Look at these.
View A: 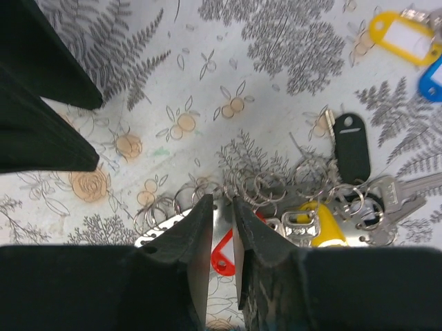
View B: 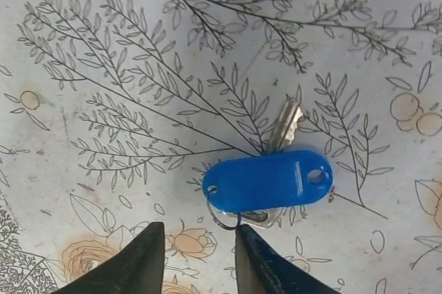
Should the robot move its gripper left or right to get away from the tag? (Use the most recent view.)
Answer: left
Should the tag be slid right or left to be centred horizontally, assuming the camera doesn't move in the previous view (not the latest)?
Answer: left
